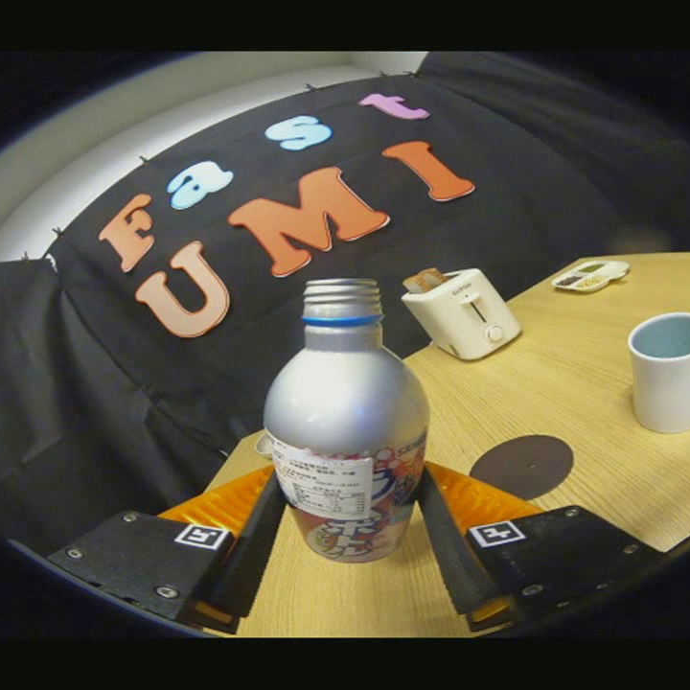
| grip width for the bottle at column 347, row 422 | 5.7 cm |
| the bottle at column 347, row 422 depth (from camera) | 9.3 cm |
